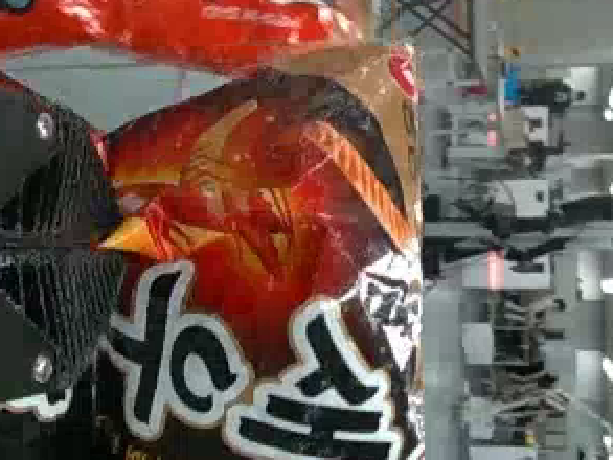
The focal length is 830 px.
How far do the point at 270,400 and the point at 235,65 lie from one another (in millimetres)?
136

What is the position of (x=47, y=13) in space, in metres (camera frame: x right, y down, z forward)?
(-0.077, -0.065, 0.258)

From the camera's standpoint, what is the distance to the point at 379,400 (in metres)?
0.195

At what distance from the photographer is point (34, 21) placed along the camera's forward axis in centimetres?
25.7

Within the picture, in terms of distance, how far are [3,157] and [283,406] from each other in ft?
0.290

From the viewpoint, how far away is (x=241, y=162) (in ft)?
0.701

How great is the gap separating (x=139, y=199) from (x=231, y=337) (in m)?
0.046

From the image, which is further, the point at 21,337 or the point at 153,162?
the point at 153,162

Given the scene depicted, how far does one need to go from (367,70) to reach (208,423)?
0.106 meters

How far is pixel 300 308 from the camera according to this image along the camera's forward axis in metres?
0.197

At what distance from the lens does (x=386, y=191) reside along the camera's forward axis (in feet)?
0.705

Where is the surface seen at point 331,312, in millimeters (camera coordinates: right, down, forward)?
(6, 20, 196)

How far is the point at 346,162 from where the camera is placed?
209 millimetres

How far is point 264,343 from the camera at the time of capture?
19.9cm

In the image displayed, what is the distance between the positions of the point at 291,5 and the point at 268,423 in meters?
0.153

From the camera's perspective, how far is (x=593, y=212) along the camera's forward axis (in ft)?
12.376

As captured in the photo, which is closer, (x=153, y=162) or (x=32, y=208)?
(x=32, y=208)

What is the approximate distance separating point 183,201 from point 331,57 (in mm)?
64

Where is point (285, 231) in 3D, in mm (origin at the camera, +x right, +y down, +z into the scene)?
(-5, 0, 201)

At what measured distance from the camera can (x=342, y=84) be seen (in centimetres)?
22.8
